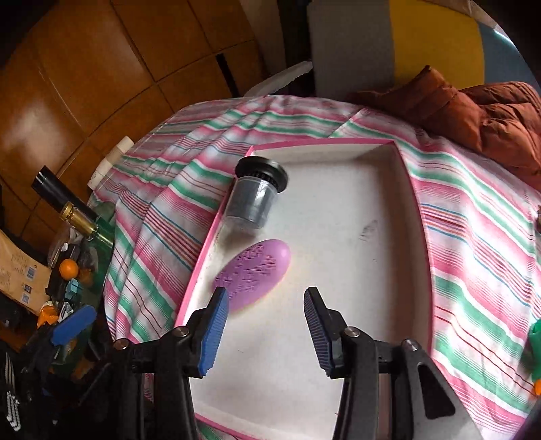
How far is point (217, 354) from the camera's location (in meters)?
0.153

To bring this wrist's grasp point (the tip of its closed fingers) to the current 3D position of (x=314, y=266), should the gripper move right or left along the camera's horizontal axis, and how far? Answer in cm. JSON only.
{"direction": "right", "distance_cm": 4.0}

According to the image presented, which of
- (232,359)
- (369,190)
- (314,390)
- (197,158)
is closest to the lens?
(314,390)

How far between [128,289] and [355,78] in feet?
3.245

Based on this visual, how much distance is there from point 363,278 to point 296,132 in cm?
24.9

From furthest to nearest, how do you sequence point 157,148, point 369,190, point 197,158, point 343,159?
point 157,148 → point 197,158 → point 343,159 → point 369,190

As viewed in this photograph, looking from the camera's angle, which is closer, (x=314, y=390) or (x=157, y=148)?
(x=314, y=390)

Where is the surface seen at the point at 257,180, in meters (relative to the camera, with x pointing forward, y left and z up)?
(0.196, 0.009, 0.054)

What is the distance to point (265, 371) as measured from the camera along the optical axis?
13.6cm

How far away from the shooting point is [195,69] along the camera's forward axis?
2.446 feet

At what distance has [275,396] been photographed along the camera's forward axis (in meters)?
0.122

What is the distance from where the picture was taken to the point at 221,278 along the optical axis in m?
0.165

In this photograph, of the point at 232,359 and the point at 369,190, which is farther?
the point at 369,190

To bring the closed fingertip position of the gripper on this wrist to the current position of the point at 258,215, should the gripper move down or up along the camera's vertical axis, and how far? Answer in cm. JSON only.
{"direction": "up", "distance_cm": 5.5}

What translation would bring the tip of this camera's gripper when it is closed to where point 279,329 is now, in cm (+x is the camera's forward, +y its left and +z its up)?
(2.4, -0.9, -3.7)

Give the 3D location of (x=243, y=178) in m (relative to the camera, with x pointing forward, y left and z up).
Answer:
(0.199, 0.022, 0.057)

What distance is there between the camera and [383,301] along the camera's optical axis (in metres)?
0.137

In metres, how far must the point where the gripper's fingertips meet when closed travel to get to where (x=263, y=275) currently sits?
0.026

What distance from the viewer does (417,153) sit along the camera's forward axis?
21.6 cm

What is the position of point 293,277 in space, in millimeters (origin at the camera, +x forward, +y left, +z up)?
(174, -23, -35)

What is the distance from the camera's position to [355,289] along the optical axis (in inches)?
5.94

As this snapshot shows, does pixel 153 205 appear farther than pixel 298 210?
Yes

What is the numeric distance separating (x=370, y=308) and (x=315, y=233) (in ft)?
0.279

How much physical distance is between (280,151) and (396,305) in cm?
21.7

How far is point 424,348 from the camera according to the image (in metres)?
0.092

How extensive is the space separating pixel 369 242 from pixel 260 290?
10.4cm
